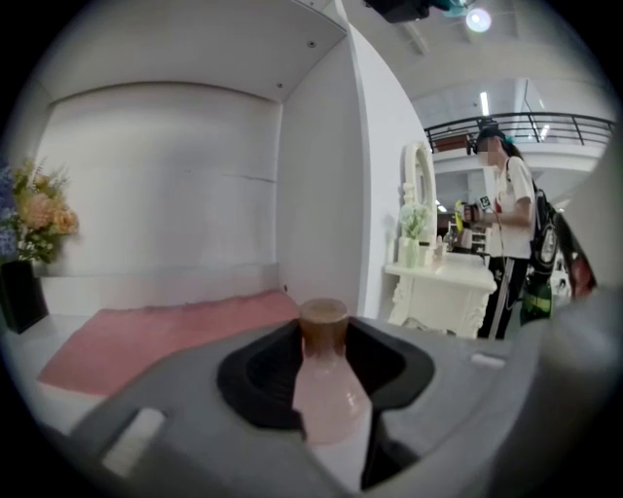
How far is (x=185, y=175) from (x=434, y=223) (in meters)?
1.624

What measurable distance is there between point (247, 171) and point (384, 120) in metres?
0.859

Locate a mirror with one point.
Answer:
(439,276)

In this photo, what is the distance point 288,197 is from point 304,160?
78mm

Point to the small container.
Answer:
(329, 395)

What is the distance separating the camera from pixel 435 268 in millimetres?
555

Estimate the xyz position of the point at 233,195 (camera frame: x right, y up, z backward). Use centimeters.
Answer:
(-17.5, 11.4, -28.0)

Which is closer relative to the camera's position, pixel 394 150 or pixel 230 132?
pixel 230 132

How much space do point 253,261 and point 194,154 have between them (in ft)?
0.869

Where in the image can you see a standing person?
(505, 243)

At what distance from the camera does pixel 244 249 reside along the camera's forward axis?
30.6 centimetres

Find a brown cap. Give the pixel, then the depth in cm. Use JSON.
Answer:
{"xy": [322, 327], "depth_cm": 9.2}

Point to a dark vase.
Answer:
(21,296)

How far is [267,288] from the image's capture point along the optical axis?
0.326 meters

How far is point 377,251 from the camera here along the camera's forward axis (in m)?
0.619

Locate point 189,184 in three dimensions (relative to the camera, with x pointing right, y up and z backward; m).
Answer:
(-0.247, 0.126, -0.222)

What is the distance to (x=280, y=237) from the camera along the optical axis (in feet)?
1.025

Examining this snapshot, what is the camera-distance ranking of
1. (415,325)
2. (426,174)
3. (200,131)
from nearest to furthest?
(200,131), (415,325), (426,174)

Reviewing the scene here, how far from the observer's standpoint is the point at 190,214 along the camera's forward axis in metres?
0.232

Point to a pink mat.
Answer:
(164, 331)

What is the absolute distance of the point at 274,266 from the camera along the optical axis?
338 mm

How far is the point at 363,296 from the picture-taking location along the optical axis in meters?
0.146

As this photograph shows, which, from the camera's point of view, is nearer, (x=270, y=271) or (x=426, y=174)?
(x=270, y=271)
